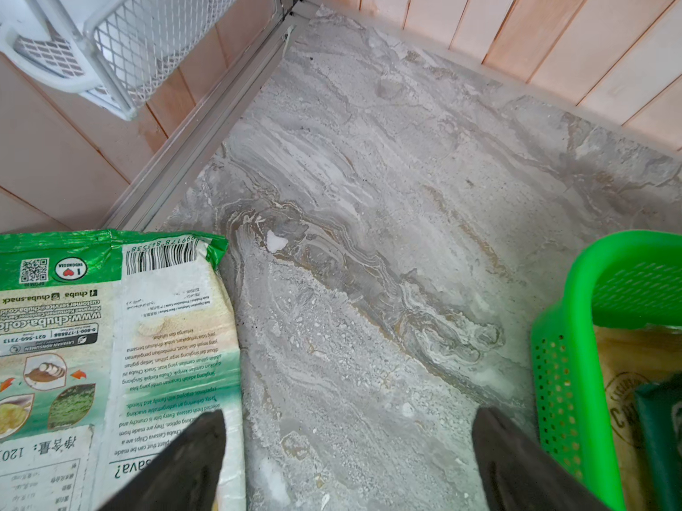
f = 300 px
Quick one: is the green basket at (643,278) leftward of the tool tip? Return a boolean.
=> false
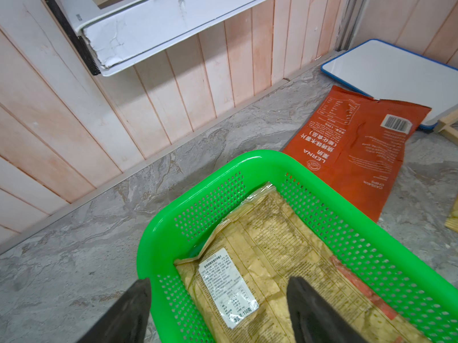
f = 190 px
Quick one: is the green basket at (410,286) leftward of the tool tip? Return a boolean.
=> false
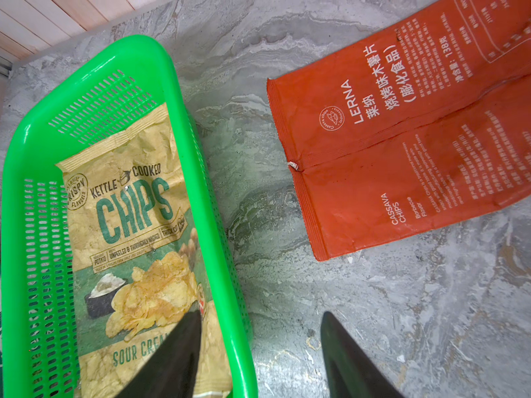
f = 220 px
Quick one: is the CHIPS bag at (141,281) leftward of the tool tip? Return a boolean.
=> true
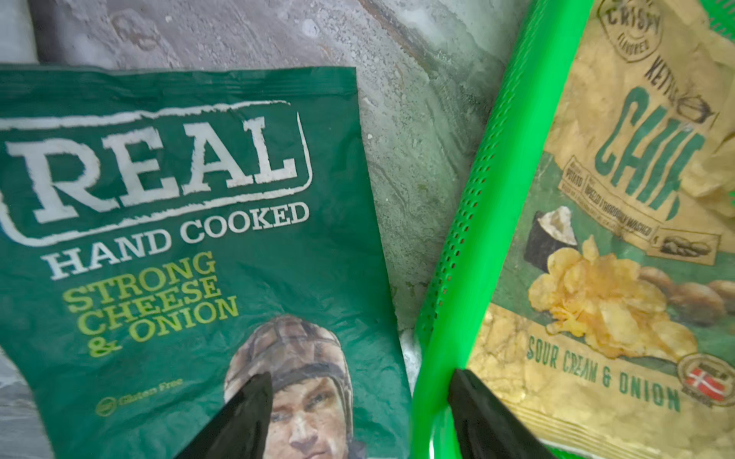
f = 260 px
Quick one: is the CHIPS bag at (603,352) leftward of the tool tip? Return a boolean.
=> false
